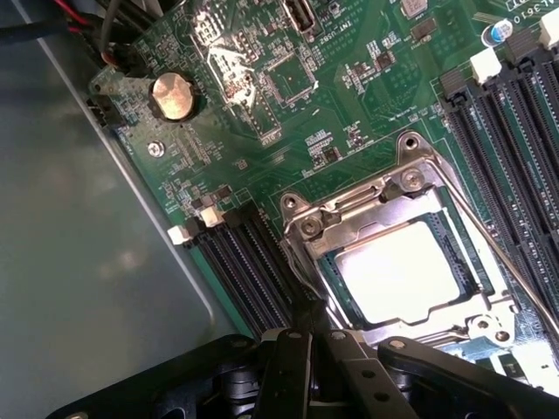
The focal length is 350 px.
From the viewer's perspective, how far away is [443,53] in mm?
122

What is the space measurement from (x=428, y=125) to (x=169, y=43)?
0.11 m

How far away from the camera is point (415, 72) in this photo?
126 millimetres

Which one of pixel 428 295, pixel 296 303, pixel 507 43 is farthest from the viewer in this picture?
pixel 296 303

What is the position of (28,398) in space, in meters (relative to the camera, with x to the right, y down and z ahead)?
(-0.072, 0.053, 0.098)

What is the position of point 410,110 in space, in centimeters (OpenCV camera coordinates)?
(5.0, -4.0, 13.1)

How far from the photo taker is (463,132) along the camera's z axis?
12.4 centimetres

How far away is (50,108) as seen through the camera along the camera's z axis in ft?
0.48

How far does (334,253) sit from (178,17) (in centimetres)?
12.1

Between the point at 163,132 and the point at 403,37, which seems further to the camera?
the point at 163,132

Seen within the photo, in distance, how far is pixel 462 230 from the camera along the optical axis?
0.14m

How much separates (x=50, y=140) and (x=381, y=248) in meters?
0.14

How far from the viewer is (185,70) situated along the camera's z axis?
5.88 inches

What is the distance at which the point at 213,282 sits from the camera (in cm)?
17.9

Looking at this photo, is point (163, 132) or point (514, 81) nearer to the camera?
point (514, 81)

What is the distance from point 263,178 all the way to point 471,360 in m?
0.13

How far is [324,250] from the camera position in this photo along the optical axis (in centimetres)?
15.0

